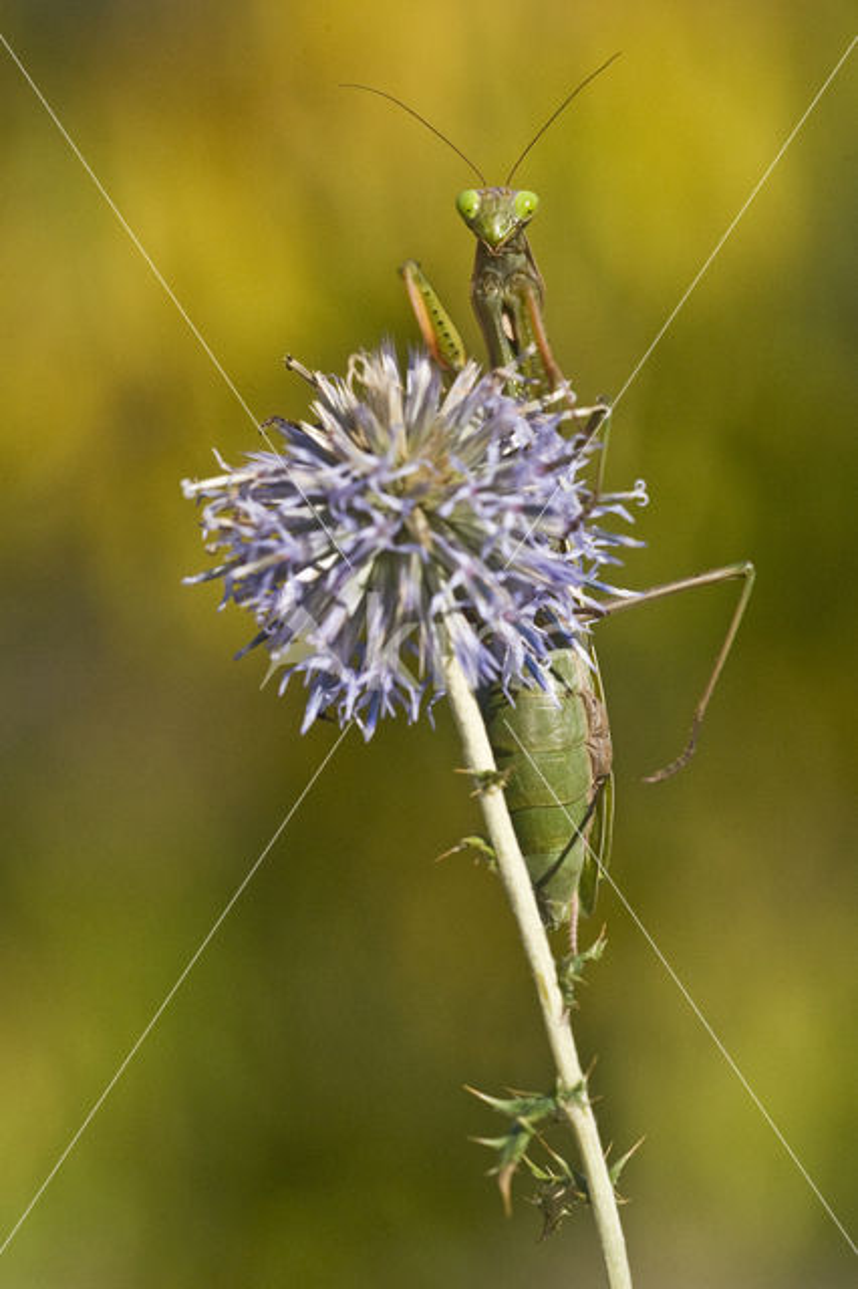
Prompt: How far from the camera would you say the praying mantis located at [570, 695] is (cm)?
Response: Approximately 16.1 centimetres.

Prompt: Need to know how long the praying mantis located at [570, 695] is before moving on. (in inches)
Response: Roughly 3.1 inches at its longest.

